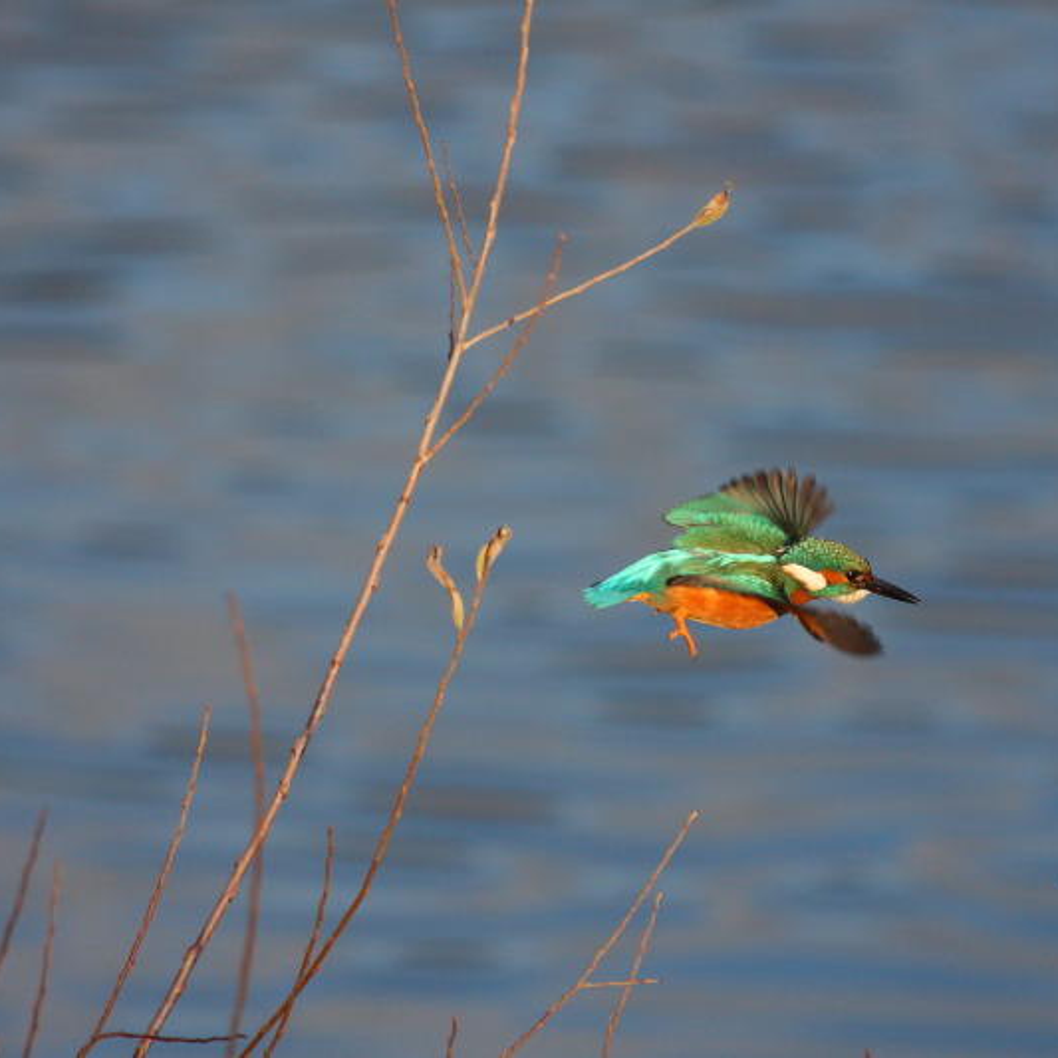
I'd like to know the distance between the surface at (828, 562) and the kingfisher @ (753, 564). Use centimeters. A rough figure will do. Spell it out.
Four centimetres

What distance is there between the surface at (687, 594) and the surface at (695, 527)? Use centimeters. A rough figure will do. Spell it out.
Thirteen centimetres

Tell me the distance from the camera to the kingfisher @ (753, 564). Use centimeters. A rough figure will do. Spell it out.
One hundred twenty-nine centimetres

